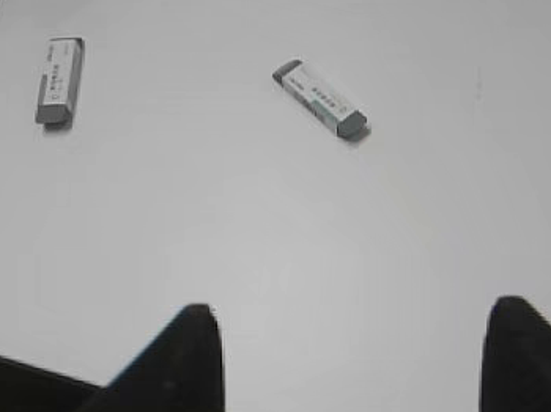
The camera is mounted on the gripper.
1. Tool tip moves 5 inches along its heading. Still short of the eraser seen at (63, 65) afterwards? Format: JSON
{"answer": true}
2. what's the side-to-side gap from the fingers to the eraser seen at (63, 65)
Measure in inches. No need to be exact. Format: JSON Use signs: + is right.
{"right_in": -6}
